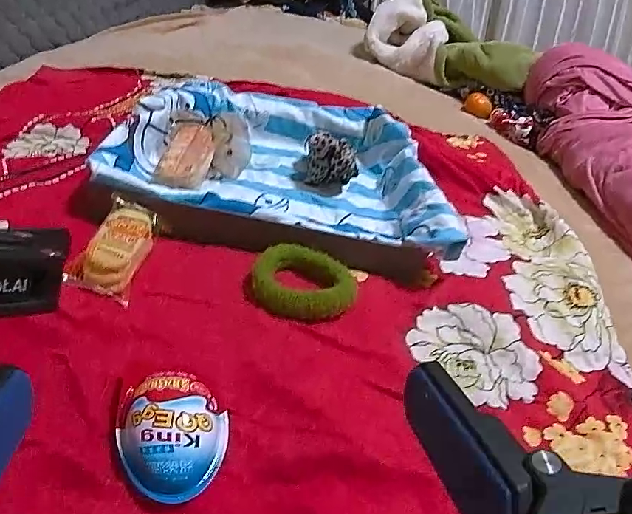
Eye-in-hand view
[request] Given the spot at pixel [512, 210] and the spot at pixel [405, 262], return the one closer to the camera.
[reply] the spot at pixel [405, 262]
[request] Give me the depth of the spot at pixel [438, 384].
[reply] 10.5 cm
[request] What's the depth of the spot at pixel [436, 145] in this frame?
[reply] 59.2 cm
